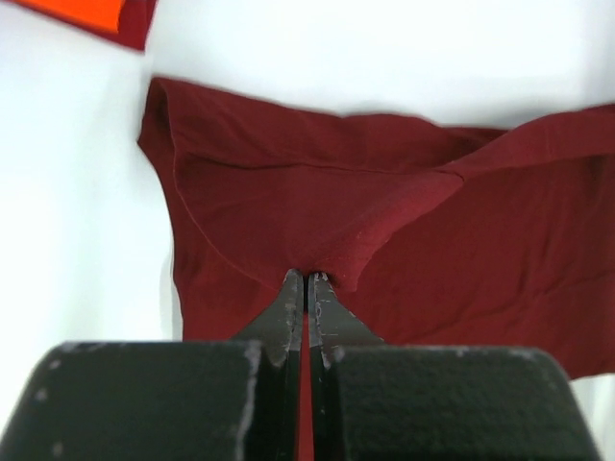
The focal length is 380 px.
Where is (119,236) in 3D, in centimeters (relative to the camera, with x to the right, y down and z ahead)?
(-16.8, 0.3, 31.9)

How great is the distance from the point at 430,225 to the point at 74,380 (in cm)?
40.0

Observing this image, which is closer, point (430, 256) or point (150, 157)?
point (150, 157)

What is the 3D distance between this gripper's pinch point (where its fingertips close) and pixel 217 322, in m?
0.216

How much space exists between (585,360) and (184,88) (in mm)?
589

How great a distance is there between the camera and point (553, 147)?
0.381 metres

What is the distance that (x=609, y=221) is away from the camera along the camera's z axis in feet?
1.564

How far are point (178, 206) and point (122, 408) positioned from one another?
32.1cm

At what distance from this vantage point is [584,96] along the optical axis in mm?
453

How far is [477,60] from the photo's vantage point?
15.89 inches

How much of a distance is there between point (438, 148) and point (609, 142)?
0.613 feet

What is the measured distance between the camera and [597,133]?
0.379 metres

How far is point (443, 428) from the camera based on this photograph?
2.8 cm

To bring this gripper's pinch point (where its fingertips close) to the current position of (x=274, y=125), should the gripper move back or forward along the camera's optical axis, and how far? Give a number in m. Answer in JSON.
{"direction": "forward", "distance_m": 0.189}

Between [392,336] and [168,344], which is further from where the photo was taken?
[392,336]

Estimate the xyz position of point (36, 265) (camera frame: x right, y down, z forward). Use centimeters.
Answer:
(-23.0, 2.7, 30.0)

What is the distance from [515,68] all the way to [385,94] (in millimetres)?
173

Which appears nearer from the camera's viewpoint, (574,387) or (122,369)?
(122,369)

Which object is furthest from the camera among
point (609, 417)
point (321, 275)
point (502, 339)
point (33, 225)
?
point (609, 417)

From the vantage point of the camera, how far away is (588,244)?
470 mm

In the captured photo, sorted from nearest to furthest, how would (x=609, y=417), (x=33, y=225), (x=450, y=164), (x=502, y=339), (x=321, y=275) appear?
(x=321, y=275) → (x=33, y=225) → (x=450, y=164) → (x=502, y=339) → (x=609, y=417)

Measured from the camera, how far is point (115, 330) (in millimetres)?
321

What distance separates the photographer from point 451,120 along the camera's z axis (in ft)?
1.311

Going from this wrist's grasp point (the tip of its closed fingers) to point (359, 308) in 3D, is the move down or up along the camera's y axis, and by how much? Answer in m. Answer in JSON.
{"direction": "down", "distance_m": 0.061}

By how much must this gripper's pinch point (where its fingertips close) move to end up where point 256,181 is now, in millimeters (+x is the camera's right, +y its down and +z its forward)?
(-47, -63, 172)

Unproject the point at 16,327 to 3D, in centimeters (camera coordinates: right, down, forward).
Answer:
(-24.5, 7.8, 29.7)

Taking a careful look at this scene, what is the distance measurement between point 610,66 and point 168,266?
58.3cm
